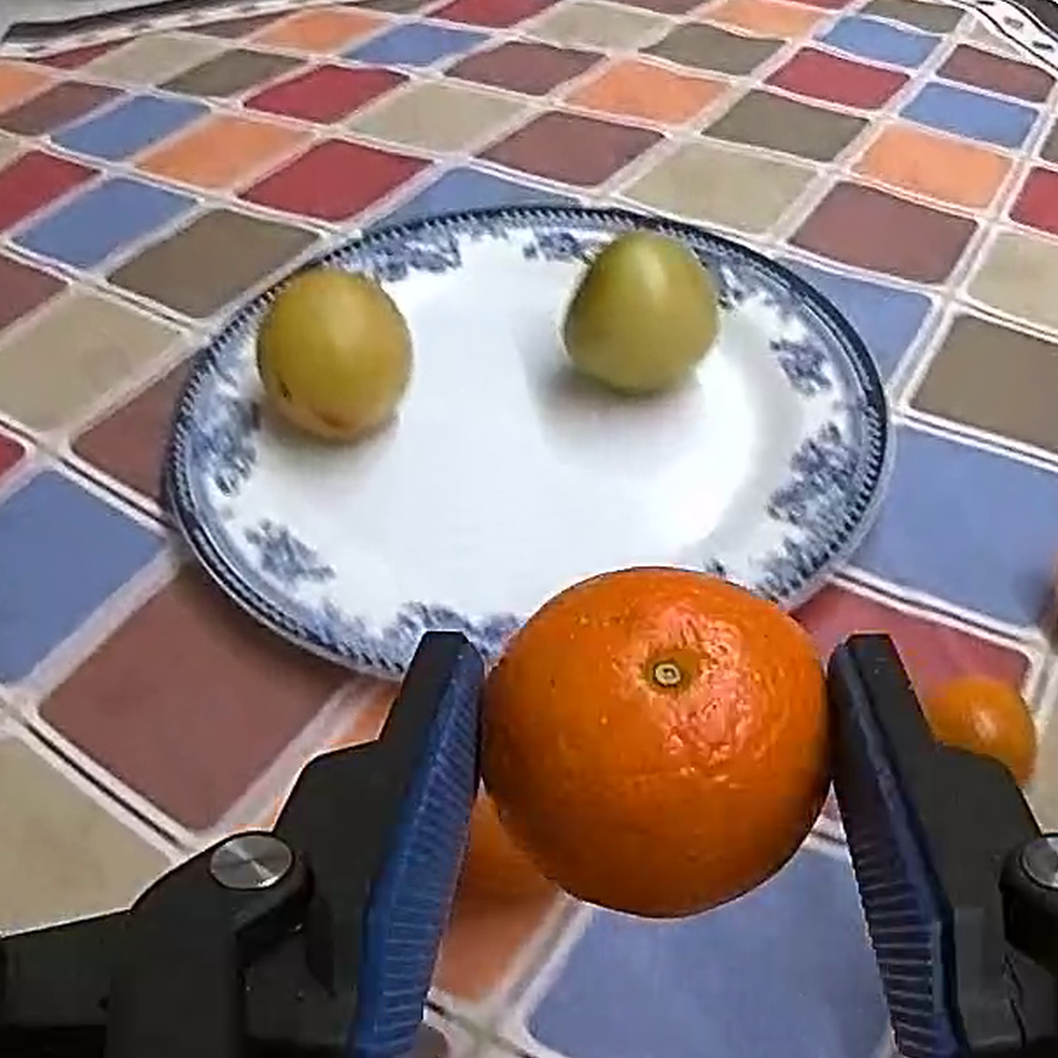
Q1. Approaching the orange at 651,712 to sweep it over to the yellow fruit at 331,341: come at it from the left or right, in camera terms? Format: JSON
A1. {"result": "right"}

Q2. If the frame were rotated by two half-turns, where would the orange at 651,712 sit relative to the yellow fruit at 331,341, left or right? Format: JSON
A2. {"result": "right"}

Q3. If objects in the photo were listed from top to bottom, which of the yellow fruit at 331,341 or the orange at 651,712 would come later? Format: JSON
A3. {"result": "the orange"}

